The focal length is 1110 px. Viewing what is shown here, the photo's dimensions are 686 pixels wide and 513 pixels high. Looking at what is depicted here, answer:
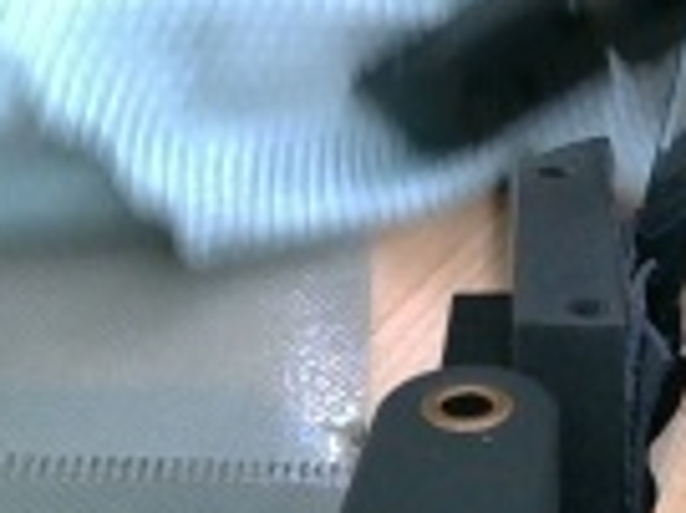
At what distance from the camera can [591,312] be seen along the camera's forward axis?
0.262 feet

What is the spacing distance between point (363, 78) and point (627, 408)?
12.4 cm

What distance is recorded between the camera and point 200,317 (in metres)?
0.187

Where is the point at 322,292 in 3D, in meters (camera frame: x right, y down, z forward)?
(-0.002, 0.006, 0.191)

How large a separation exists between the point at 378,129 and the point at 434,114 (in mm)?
12

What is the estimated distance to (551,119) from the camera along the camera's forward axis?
196mm

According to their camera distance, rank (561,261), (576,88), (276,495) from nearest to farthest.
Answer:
(561,261), (276,495), (576,88)

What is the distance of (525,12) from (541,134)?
0.028 m

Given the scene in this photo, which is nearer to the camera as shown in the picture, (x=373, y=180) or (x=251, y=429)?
(x=251, y=429)

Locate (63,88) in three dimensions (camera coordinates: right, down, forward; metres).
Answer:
(-0.040, -0.025, 0.173)

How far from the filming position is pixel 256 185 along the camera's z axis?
188mm

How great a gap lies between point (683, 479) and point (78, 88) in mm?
110

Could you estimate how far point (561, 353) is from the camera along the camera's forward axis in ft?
0.255

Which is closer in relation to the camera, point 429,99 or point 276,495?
point 276,495

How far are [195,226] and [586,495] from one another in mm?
113

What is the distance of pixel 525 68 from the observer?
0.605 ft

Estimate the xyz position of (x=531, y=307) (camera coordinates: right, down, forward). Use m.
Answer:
(0.014, 0.004, 0.080)

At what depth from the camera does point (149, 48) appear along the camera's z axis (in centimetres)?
18.1

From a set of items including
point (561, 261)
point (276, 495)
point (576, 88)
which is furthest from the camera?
point (576, 88)

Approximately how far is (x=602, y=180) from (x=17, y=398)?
4.28 inches

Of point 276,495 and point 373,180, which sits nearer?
point 276,495

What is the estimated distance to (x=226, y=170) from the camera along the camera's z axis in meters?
0.187

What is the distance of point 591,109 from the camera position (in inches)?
7.68
